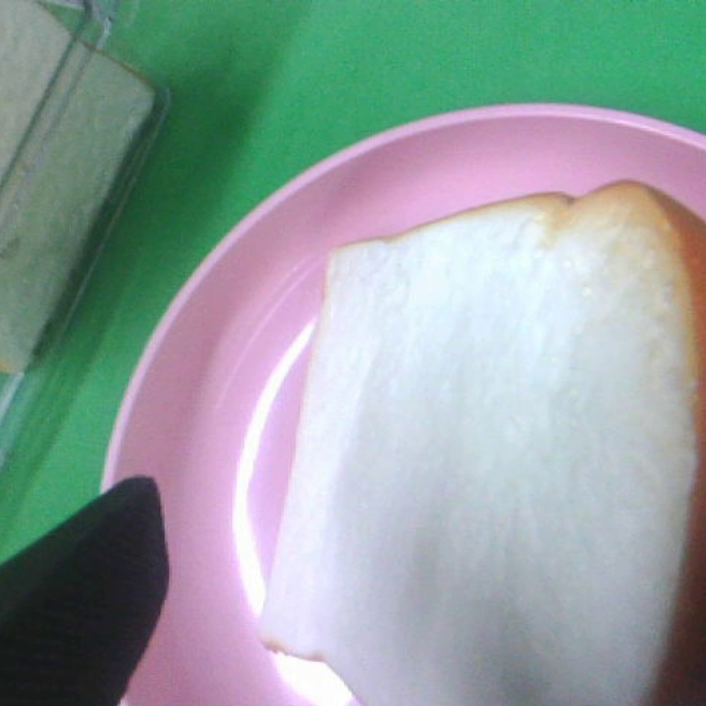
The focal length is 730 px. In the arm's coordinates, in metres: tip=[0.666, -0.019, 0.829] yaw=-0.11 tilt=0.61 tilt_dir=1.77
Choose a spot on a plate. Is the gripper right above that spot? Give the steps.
Plate: at (208, 412)
Spot straight below the gripper: (472, 504)
Error right in the image ≈ -0.075 m
Error up in the image ≈ 0.025 m
Image right, in the arm's axes = (cos(yaw), sin(yaw)) = (cos(-0.11), sin(-0.11)) = (0.994, -0.110)
Image up, in the arm's axes = (-sin(yaw), cos(yaw)) = (0.110, 0.994)
Move = error right × image right + error up × image up = -0.075 × (0.994, -0.110) + 0.025 × (0.110, 0.994) = (-0.072, 0.033) m
New position = tip + move = (0.666, -0.019) + (-0.072, 0.033) = (0.594, 0.014) m
Distance to move = √((-0.072)² + 0.033²) = 0.079 m
Lined up (within 0.02 m)? 0.079 ≥ 0.02, so no
